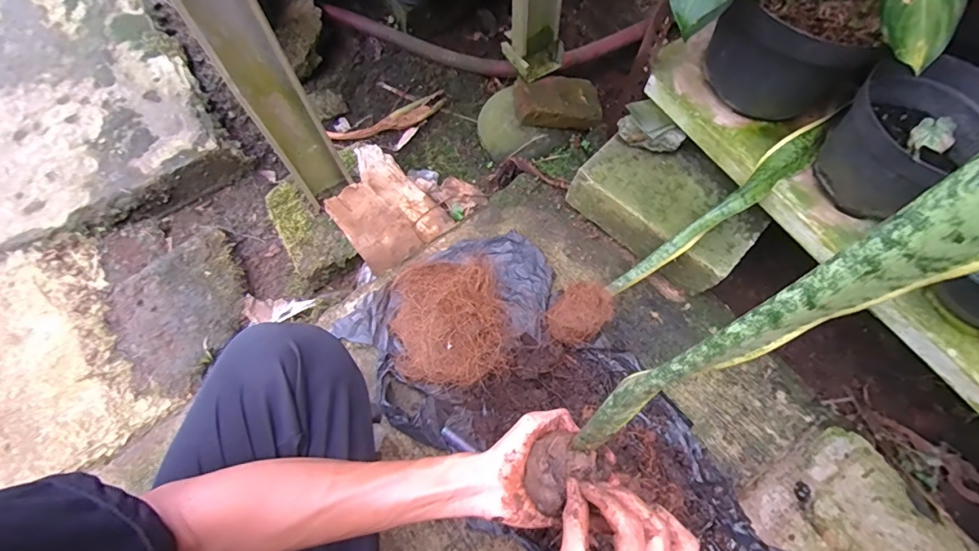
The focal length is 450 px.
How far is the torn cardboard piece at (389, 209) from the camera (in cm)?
75.0
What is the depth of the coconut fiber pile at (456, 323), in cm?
62.8
